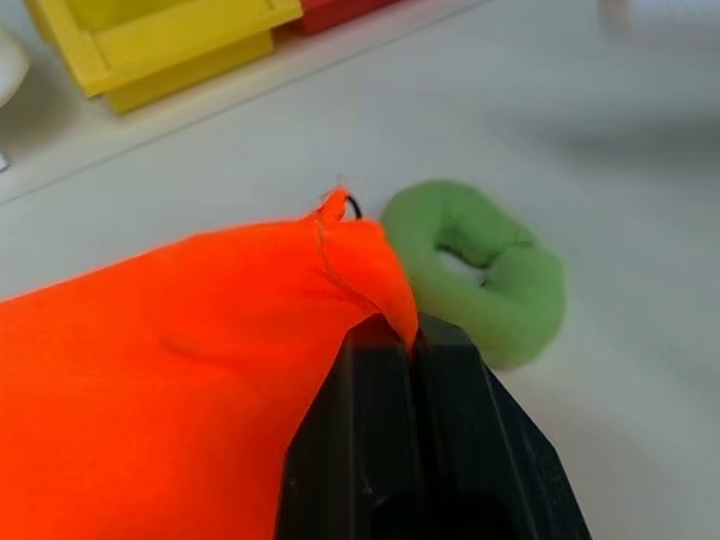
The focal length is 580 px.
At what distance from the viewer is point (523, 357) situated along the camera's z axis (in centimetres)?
15.8

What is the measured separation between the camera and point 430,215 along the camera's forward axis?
0.19 meters

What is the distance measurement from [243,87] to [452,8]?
13.5cm

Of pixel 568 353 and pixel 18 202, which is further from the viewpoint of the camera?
pixel 18 202

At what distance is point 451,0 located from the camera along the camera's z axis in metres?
0.36

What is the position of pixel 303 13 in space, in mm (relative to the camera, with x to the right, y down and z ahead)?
(-31, -139, 318)

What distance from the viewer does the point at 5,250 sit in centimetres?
23.3

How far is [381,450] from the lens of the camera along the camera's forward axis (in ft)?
0.21

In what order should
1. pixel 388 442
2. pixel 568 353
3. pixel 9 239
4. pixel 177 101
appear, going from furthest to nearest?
pixel 177 101 → pixel 9 239 → pixel 568 353 → pixel 388 442

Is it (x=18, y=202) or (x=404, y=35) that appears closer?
(x=18, y=202)

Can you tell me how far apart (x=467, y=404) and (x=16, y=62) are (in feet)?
0.95

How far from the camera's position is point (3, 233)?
0.24 m

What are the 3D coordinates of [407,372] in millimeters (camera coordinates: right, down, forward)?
(6, 13, 74)

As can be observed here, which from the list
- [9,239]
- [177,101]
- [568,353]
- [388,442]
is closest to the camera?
[388,442]

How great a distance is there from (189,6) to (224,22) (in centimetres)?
1.9

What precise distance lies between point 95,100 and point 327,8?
142 mm

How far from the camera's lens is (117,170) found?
0.874ft

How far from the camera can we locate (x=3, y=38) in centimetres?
26.5

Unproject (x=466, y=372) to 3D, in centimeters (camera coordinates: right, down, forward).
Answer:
(1.3, 1.3, 7.2)

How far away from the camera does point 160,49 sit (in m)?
0.29

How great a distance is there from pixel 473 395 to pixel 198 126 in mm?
253

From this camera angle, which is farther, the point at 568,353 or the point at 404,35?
the point at 404,35

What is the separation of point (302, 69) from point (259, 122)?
0.06 m
